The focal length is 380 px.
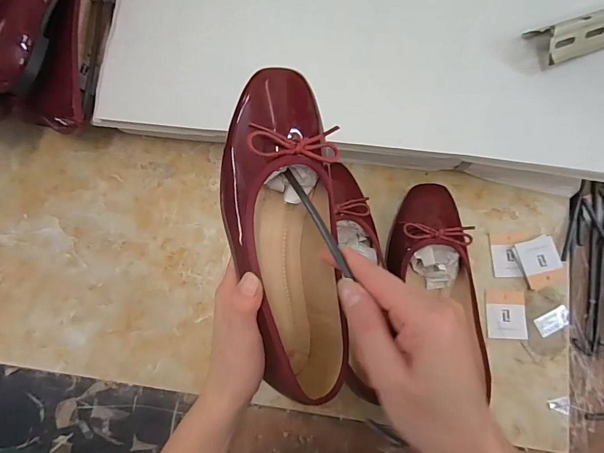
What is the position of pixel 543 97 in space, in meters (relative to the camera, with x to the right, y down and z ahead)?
(0.251, -0.134, 0.400)

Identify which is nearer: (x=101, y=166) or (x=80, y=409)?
(x=80, y=409)

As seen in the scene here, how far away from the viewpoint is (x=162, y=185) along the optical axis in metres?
0.453

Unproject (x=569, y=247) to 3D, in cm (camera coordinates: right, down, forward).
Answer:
(30.7, 2.4, 44.2)

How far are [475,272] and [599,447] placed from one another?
21.3 cm

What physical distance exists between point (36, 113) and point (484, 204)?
516 mm

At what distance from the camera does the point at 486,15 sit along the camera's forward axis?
1.318 ft

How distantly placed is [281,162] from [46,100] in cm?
32.2

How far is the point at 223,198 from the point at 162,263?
193mm

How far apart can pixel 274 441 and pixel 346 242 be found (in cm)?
22.6

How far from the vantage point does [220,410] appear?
0.283 m

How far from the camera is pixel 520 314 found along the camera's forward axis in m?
0.420

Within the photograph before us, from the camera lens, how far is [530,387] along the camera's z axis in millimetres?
405

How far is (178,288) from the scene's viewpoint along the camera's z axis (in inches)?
16.87

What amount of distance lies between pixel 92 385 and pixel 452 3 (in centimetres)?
57.6

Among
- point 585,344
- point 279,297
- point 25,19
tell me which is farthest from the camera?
point 585,344

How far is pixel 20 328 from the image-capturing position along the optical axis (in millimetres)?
421

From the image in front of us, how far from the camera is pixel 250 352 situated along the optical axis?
0.879 ft

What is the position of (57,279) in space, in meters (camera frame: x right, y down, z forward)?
(-0.283, 0.061, 0.431)

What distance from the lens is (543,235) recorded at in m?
0.435

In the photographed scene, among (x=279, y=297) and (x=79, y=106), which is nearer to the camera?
(x=279, y=297)

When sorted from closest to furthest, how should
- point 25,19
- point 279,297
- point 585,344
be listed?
point 279,297, point 25,19, point 585,344
